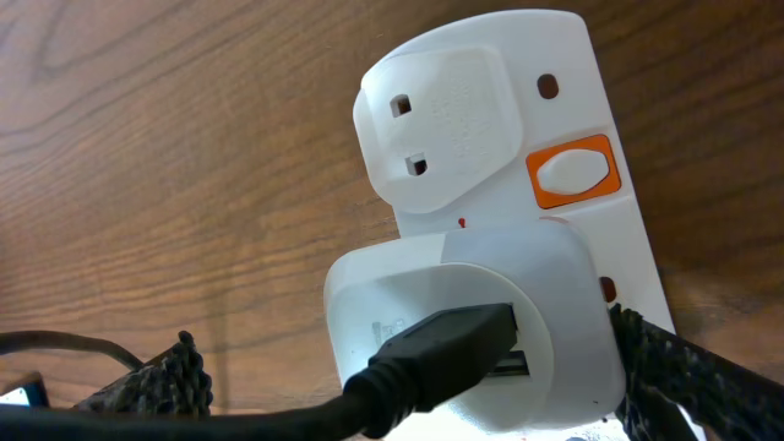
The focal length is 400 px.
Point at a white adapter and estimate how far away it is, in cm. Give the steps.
Position in the image: (488, 134)
Opposite edges: (327, 278), (632, 191)
Size in pixels = √((632 - 327)² + (278 - 191)²) = 317 px
Real size ≈ 8.2 cm
Distance = focal length × real size / size in pixels = 400 × 8.2 / 317 = 10.3 cm
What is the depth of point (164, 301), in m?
0.219
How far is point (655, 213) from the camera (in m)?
0.115
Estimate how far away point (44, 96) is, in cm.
25.7
